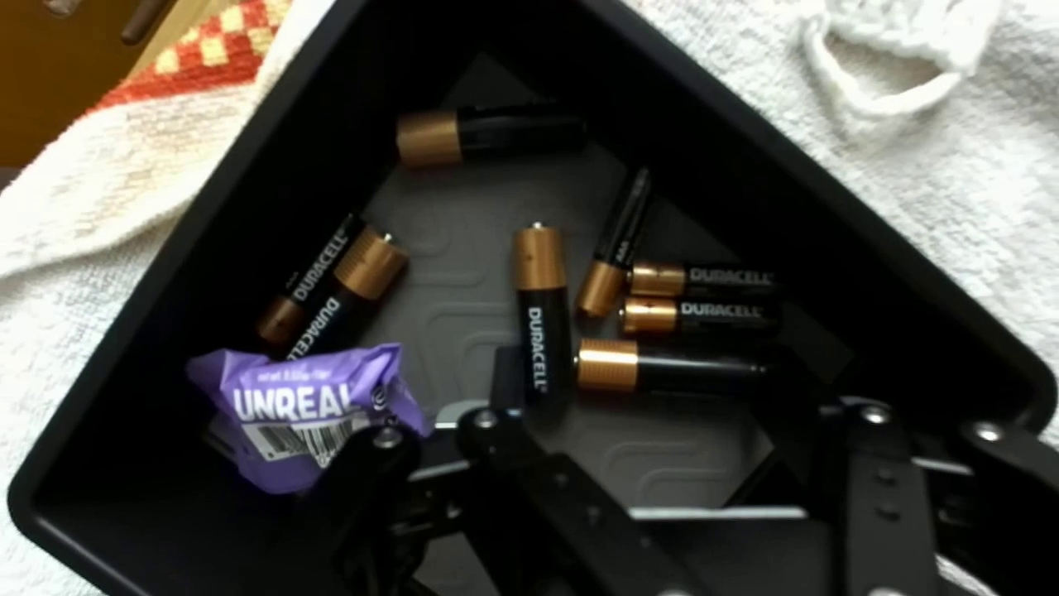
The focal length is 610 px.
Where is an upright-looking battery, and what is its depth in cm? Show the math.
Position in the image: (539, 241)
Opposite edges: (535, 223), (551, 405)
Apparent span = sqrt((551 - 535)^2 + (405 - 223)^2) = 183 px
Actual span ≈ 4.9 cm
Depth = focal length * actual span / apparent span = 610 * 4.9 / 183 = 16.3 cm
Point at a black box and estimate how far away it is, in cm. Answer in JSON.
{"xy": [130, 502], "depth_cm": 15.1}
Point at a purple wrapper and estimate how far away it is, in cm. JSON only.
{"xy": [295, 404], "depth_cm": 14.0}
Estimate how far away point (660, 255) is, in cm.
17.0
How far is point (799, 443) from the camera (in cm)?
13.9
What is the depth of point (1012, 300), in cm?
17.3
